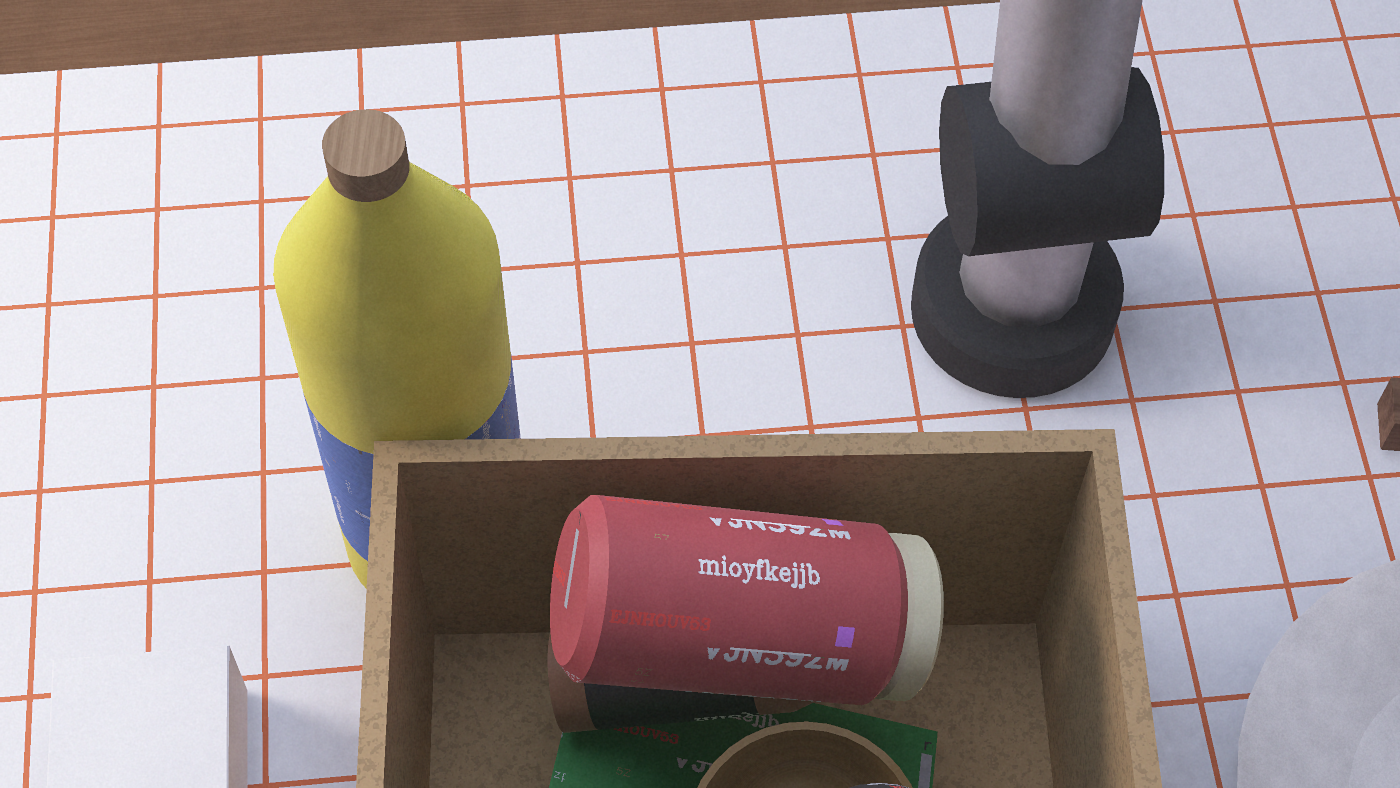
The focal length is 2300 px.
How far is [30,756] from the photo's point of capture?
1.040m

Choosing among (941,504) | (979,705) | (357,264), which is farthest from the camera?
(979,705)

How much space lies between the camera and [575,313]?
1.162 m

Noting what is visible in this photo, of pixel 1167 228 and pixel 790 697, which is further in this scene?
pixel 1167 228

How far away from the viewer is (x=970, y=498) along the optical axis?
96.4 cm

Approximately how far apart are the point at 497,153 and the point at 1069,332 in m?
0.316

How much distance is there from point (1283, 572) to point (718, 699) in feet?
0.991

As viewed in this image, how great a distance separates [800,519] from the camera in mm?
907

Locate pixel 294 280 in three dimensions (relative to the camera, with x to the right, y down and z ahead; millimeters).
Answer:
(-154, -43, 877)

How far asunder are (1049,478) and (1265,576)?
0.641ft

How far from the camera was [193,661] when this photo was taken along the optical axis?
3.306ft

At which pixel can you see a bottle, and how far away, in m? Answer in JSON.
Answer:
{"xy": [391, 313], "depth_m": 0.866}

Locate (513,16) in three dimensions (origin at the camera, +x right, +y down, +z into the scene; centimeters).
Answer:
(-17.9, -36.2, 220.7)

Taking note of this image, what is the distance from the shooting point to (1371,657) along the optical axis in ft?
3.480

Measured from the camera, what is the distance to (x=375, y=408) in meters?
0.909

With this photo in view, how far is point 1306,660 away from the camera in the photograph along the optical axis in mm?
1053

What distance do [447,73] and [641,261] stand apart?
0.160 metres

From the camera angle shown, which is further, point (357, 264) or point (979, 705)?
point (979, 705)
